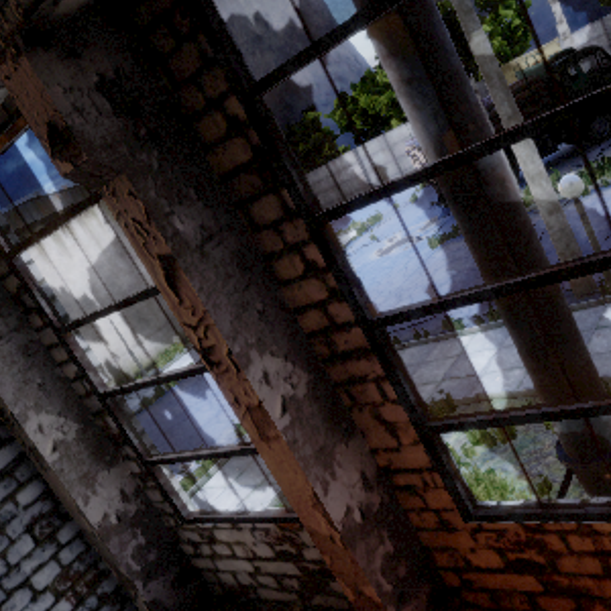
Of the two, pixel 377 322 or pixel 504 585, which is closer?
pixel 377 322

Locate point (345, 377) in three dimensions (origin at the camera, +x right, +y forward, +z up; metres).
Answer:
(0.37, 5.78, -0.65)

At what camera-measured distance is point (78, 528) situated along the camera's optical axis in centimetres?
876

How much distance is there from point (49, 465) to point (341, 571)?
430cm

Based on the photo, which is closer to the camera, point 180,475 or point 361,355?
point 361,355

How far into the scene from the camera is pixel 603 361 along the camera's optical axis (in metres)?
10.6

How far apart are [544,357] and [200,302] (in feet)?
9.95

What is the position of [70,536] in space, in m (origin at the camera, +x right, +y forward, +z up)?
(-3.04, 8.67, -3.03)

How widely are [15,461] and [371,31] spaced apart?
22.0 ft

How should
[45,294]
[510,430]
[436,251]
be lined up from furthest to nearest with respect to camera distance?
[436,251]
[510,430]
[45,294]

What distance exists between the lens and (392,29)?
5071 millimetres

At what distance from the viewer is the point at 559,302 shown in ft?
18.3

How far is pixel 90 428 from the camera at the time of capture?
8.77 m

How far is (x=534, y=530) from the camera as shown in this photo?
5.38 meters

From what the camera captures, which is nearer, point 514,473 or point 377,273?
point 514,473

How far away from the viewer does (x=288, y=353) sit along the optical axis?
5.60m

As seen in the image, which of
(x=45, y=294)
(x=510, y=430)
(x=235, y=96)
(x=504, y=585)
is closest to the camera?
(x=235, y=96)

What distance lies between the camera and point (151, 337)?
30701mm

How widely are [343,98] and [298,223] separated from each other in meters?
47.4

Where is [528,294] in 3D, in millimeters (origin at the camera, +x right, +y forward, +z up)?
(1939, 5512, 91)

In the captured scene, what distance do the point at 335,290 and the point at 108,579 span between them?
19.5ft

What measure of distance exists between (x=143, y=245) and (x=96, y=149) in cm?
79

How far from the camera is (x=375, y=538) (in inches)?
230
